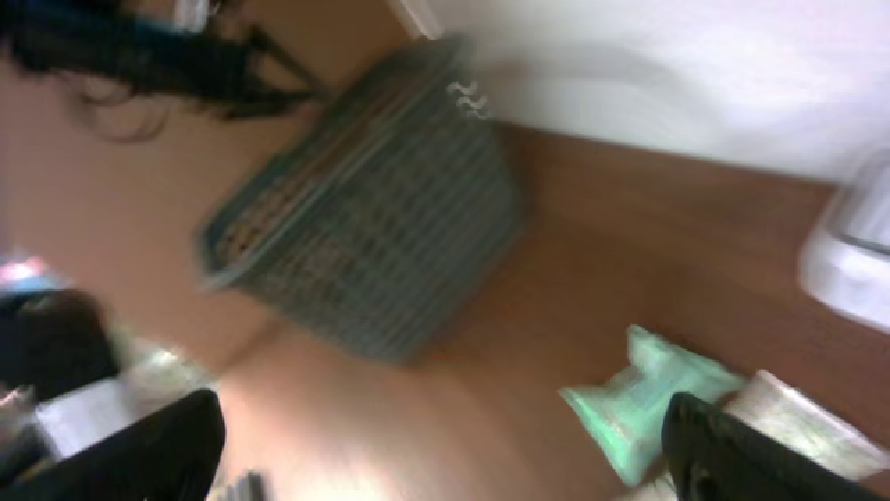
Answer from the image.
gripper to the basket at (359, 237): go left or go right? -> left
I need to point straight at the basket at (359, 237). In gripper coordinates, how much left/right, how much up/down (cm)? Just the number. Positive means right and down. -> -9.1, 12.2
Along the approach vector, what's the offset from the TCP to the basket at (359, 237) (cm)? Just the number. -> 38.1
